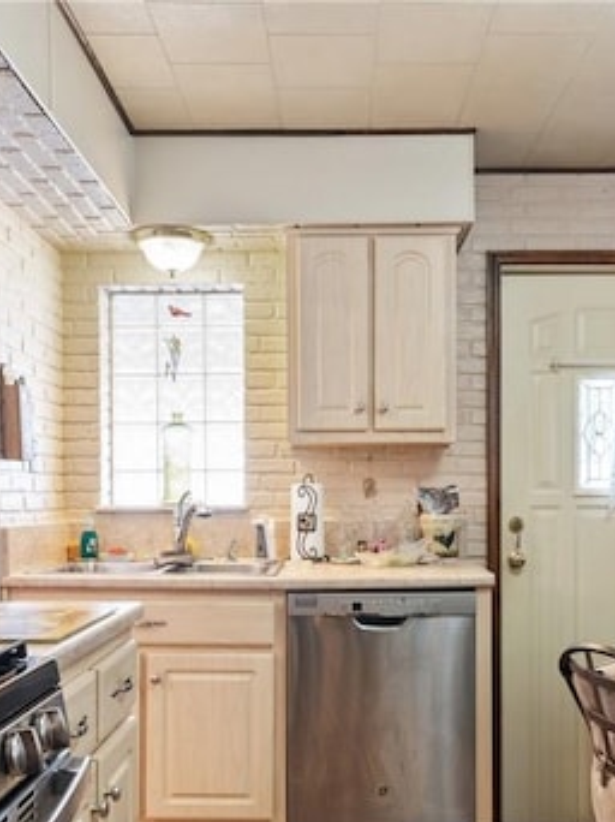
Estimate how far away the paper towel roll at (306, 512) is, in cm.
322.5
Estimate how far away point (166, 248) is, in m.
3.009
